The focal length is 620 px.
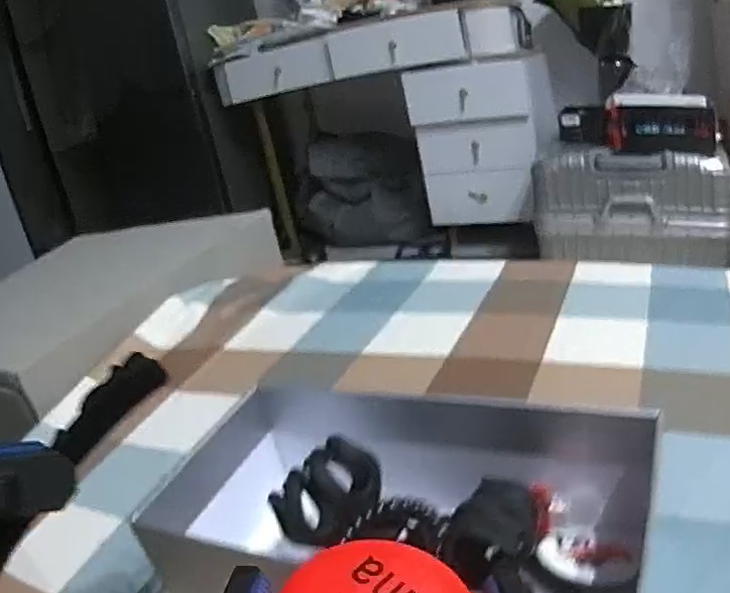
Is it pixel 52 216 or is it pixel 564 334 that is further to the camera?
pixel 52 216

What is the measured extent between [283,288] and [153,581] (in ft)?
1.120

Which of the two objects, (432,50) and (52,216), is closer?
(432,50)

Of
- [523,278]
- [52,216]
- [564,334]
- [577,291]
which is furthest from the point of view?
[52,216]

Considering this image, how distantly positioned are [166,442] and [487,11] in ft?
4.892

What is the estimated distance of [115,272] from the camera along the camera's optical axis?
63.0cm

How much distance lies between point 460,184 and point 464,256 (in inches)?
8.84

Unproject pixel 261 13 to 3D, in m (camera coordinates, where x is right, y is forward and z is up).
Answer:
(-0.391, 2.202, 1.104)

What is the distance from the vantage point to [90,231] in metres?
2.473

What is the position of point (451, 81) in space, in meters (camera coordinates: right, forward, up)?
(0.225, 1.605, 0.589)

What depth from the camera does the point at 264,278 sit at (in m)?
0.611

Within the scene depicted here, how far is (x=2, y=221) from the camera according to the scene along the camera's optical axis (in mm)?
2702

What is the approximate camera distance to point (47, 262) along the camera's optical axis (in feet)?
2.661

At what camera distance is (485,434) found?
24.1 cm

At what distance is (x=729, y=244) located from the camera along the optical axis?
1.236 metres

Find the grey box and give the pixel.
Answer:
[202, 530]

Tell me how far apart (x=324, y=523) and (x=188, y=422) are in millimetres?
194

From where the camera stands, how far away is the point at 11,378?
0.450 meters
